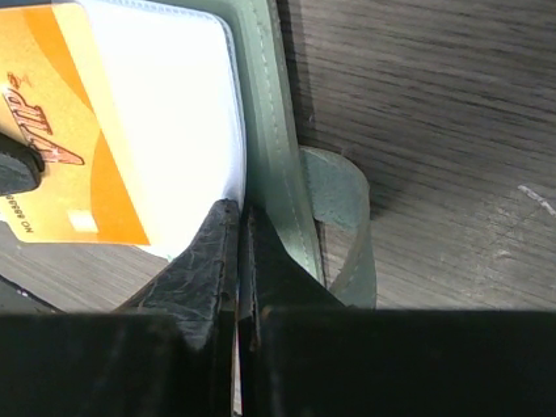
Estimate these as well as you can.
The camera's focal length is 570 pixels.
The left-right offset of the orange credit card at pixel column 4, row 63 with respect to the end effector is 6.2 centimetres left.
